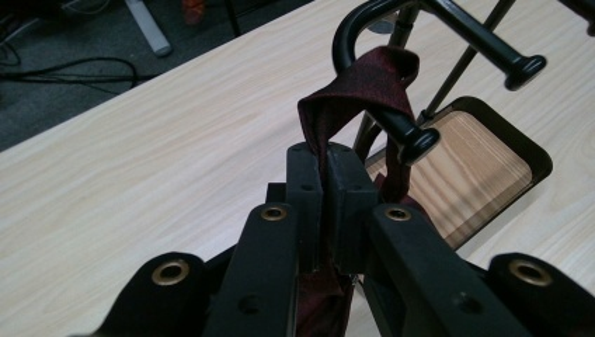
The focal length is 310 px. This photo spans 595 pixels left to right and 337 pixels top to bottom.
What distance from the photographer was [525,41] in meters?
0.361

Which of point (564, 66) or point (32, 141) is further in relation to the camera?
point (564, 66)

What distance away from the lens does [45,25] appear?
4.541 ft

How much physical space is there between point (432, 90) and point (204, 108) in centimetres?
25.0

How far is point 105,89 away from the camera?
1211 millimetres

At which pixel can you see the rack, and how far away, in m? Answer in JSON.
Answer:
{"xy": [413, 138], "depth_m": 0.073}

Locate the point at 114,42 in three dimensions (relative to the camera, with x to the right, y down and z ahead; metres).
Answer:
(-0.803, -0.551, 1.322)

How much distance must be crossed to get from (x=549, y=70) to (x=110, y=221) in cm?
48.4

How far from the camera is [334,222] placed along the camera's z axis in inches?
3.41

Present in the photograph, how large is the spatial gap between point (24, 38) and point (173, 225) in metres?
1.668

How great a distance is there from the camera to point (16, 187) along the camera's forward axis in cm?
29.2

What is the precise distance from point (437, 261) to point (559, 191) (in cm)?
30.1

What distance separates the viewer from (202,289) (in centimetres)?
6.2

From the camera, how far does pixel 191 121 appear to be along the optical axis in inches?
12.69

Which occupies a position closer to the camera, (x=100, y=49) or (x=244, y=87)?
(x=244, y=87)

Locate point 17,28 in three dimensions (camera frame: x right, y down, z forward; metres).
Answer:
(-1.257, -0.628, 1.362)

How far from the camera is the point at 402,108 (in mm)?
77

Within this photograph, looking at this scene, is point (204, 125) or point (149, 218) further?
point (204, 125)
